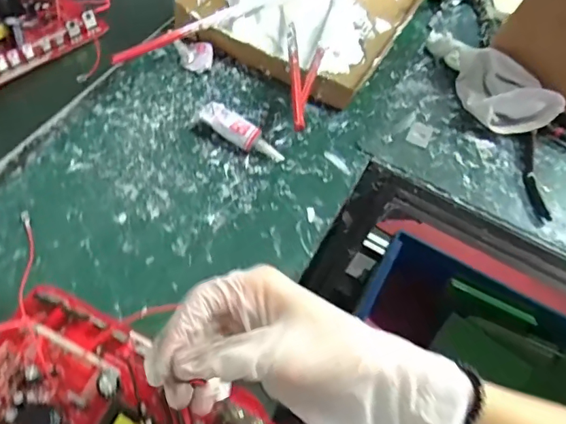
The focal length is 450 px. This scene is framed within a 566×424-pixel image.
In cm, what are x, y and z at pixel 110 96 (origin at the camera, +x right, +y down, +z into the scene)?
(-17.6, -11.7, 43.6)

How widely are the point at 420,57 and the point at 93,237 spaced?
0.412m

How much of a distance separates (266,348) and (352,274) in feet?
3.374

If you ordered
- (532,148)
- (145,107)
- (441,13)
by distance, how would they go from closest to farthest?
1. (145,107)
2. (532,148)
3. (441,13)

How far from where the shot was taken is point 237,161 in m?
0.429

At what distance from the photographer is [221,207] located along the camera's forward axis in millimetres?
402

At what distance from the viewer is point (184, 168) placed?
0.415 meters

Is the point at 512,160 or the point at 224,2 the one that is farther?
the point at 224,2

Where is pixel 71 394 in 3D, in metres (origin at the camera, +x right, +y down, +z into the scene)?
(-0.146, 0.125, 0.299)

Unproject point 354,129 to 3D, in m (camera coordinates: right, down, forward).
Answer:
(0.071, -0.086, 0.472)

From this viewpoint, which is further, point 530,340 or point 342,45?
point 530,340

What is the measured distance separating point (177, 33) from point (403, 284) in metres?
0.722

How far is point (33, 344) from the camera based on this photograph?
1.033 ft

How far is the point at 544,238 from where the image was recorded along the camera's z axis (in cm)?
43.7

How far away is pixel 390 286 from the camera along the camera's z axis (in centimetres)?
97.5

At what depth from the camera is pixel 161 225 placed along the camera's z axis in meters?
0.384

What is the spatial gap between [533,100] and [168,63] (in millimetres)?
372

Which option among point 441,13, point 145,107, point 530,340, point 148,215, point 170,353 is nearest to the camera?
point 170,353

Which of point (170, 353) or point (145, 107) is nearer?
point (170, 353)

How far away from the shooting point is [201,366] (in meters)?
0.209

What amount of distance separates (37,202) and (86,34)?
0.215 meters

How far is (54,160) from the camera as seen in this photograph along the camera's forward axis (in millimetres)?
392

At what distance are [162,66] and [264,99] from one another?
0.116m
